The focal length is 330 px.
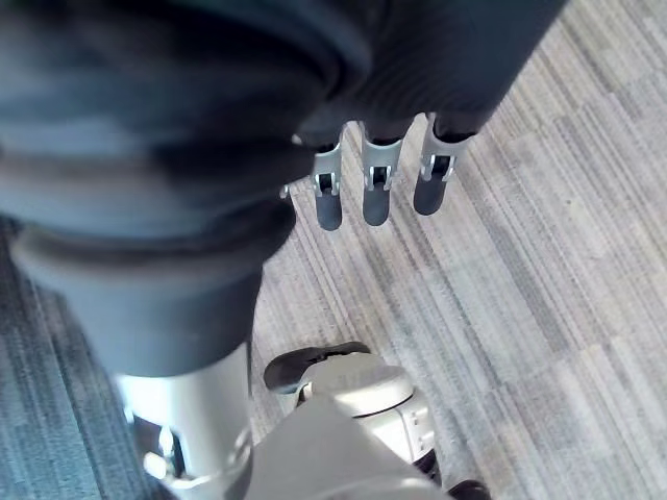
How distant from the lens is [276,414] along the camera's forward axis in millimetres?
539

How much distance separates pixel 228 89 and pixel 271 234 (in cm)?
2.9

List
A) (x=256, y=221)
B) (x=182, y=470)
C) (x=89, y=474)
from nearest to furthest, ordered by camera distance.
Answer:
(x=256, y=221) → (x=182, y=470) → (x=89, y=474)

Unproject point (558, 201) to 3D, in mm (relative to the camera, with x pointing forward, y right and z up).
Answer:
(565, 411, 110)

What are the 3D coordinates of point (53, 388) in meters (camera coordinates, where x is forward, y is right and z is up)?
(0.511, -0.410, -0.190)

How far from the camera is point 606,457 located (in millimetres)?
523

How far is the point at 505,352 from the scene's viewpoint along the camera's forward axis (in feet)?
1.789

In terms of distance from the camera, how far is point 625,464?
0.521m

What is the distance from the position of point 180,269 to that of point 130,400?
57 mm

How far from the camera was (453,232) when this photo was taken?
1.861ft

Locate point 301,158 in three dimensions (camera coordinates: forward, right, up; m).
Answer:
(0.070, -0.003, 0.023)

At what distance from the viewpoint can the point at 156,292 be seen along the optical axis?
6.5 centimetres

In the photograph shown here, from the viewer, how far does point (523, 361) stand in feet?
1.781

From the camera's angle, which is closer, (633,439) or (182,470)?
(182,470)

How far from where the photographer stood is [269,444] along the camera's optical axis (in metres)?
0.205

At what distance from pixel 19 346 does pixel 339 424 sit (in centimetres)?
56.7

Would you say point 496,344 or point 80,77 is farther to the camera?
point 496,344

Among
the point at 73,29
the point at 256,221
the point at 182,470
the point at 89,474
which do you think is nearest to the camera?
the point at 73,29

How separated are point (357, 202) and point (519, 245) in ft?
0.928

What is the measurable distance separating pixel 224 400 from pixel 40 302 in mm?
598

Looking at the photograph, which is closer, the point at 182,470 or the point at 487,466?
the point at 182,470

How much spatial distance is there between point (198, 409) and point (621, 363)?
700 millimetres

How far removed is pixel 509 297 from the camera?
55.3 cm
